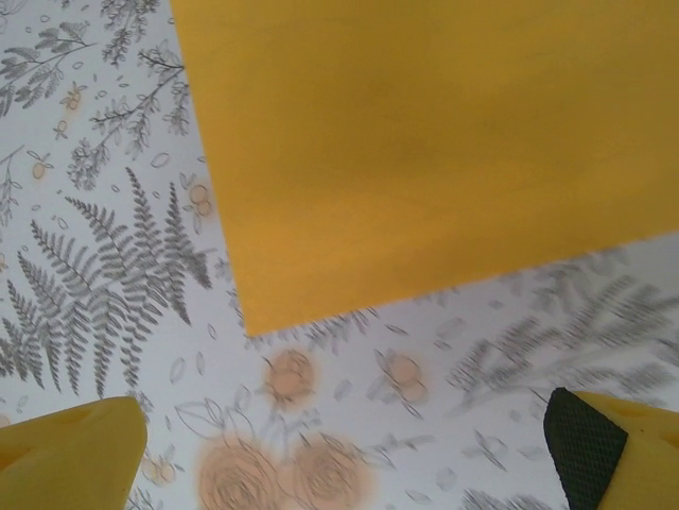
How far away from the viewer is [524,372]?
0.419ft

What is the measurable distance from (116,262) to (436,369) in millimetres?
152

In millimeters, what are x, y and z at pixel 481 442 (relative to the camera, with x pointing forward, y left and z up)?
(133, -45, -61)

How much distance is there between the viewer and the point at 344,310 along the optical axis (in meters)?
0.15

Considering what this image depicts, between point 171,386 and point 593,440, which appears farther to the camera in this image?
point 171,386

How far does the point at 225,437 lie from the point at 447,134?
146mm

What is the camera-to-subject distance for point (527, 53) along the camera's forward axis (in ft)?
0.41

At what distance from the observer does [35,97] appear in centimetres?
21.3

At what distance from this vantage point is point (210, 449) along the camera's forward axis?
173 mm

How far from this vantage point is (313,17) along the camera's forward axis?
0.15 meters

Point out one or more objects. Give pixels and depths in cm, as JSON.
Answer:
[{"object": "sheet", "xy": [424, 149], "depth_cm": 13.8}]

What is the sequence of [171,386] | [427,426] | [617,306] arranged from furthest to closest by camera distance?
[171,386]
[427,426]
[617,306]

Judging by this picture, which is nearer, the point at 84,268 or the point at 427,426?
the point at 427,426

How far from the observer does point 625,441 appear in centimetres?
6.9

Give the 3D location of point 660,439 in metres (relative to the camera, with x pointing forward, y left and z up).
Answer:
(0.068, -0.053, -0.031)

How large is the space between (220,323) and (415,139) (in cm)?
10.5

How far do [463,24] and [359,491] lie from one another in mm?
164

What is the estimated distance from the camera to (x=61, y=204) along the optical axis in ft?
0.68
